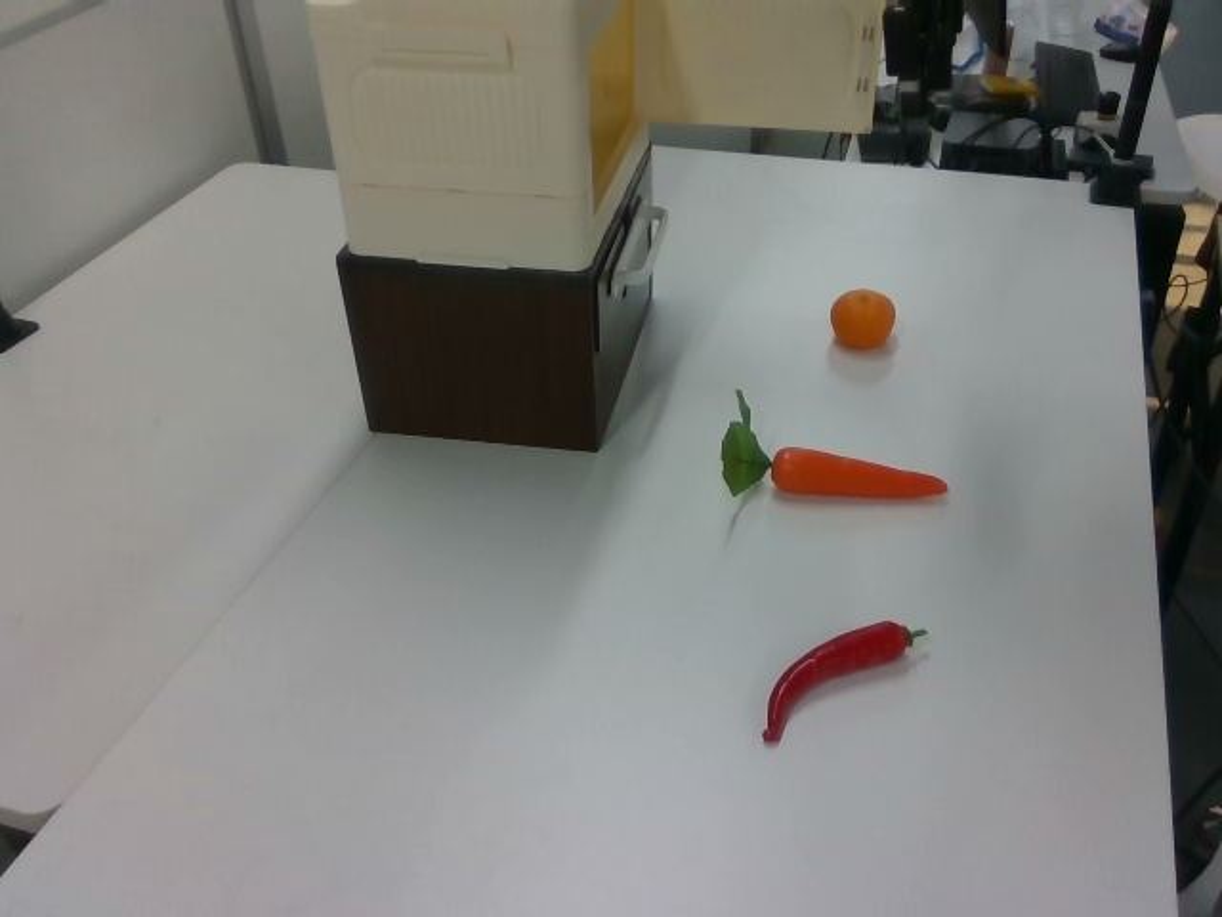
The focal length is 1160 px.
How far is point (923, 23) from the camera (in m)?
1.022
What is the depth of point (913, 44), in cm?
100.3
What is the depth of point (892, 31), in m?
1.003
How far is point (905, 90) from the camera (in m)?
1.046
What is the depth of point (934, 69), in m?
1.108
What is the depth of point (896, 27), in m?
0.998
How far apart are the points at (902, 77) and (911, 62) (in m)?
0.019
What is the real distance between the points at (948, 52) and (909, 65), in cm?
10.6
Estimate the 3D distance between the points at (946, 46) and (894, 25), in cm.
11.8
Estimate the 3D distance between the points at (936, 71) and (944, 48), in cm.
2.3
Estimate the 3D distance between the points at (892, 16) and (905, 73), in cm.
5.1
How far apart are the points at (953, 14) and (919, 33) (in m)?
0.053
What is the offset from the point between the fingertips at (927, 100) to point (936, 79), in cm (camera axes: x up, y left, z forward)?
2.6, -1.5, 2.1
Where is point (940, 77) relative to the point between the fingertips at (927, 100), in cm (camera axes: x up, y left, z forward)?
2.7, -1.8, 1.8
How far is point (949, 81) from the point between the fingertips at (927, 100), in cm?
3.8
